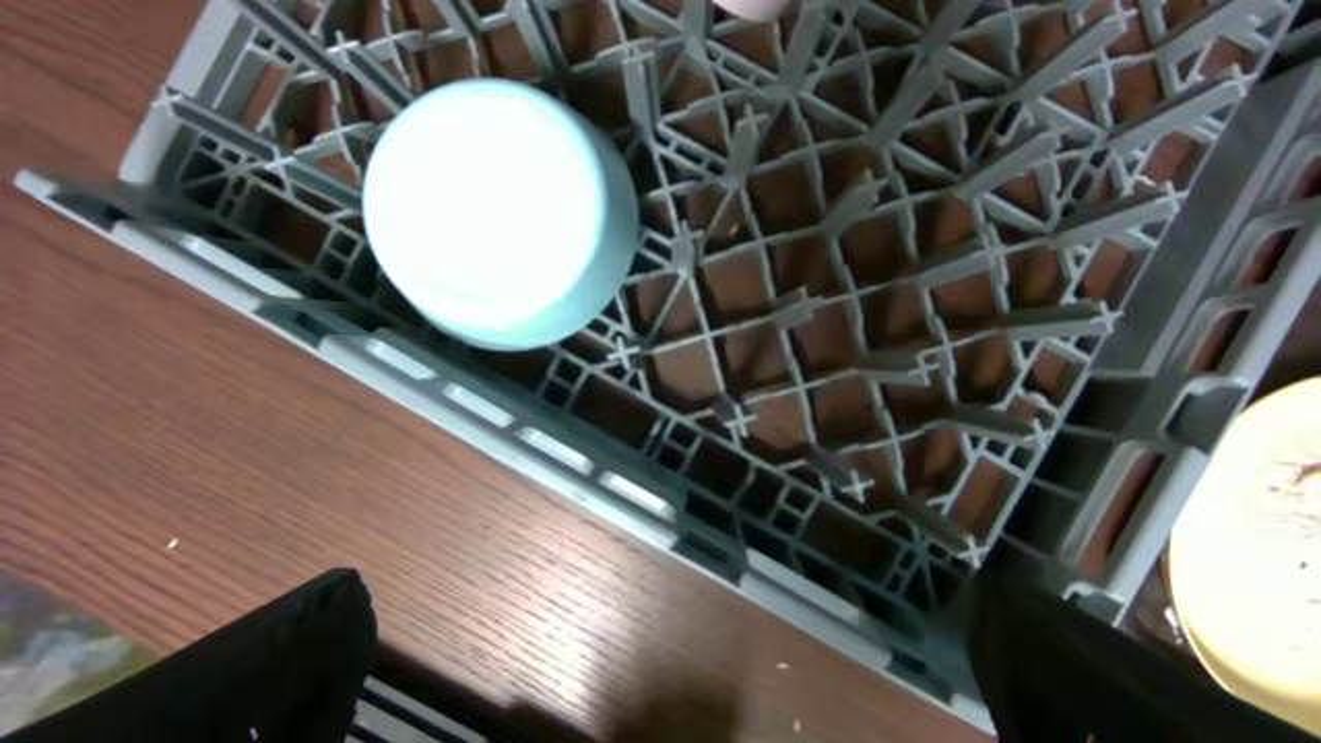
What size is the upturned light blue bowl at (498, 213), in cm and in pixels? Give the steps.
Actual span: about 11.1 cm
Edges: (389, 126), (608, 301)
Apparent span = sqrt((608 - 389)^2 + (301 - 126)^2) = 280 px
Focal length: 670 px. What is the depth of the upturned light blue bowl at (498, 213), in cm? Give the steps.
Depth = focal length * actual span / apparent span = 670 * 11.1 / 280 = 26.6 cm
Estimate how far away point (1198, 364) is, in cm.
28.3
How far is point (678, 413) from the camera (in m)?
0.346
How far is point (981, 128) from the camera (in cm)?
34.2
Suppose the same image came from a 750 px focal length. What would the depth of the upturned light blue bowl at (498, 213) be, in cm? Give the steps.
Depth = focal length * actual span / apparent span = 750 * 11.1 / 280 = 29.7 cm
